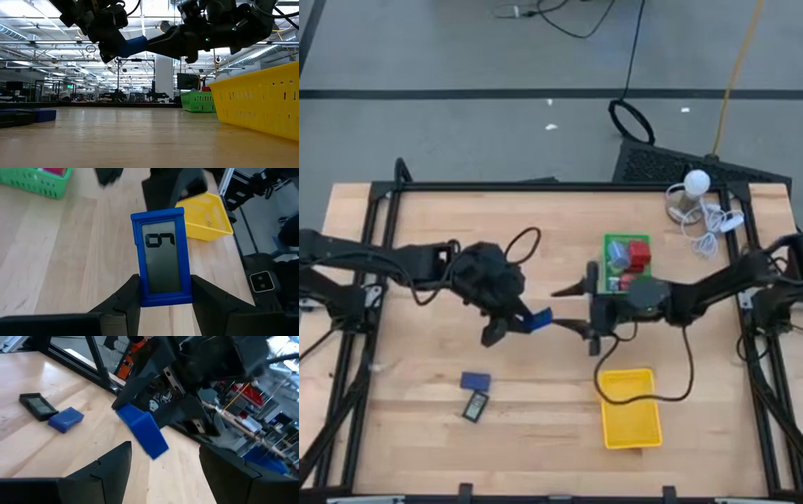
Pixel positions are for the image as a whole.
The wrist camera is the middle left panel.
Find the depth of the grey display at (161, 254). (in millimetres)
101 millimetres
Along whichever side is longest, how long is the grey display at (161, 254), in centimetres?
4.6 centimetres
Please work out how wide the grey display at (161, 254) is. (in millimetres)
21 millimetres
